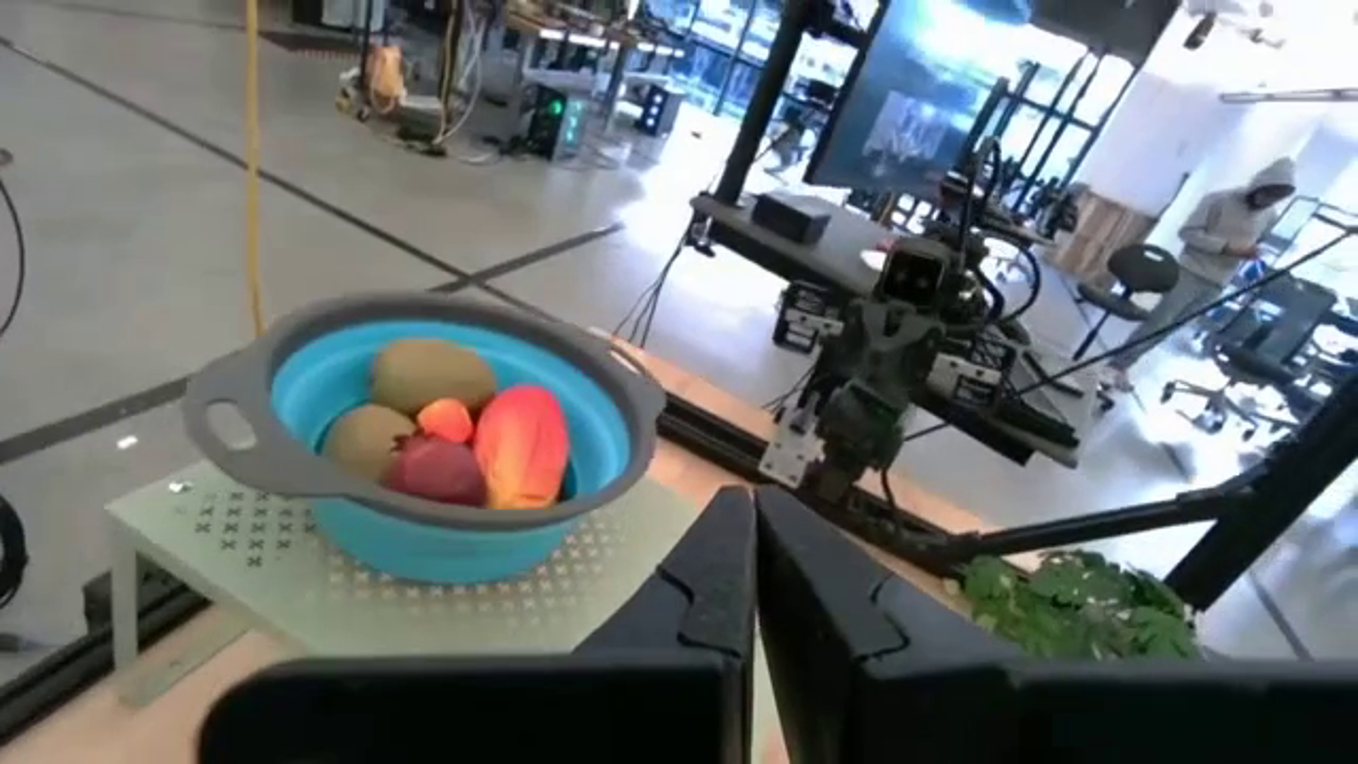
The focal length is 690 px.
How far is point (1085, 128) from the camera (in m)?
4.235
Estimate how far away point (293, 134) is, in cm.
359.5
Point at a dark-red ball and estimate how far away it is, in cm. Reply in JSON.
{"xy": [436, 467], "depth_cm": 30.2}
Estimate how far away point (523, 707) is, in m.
0.036
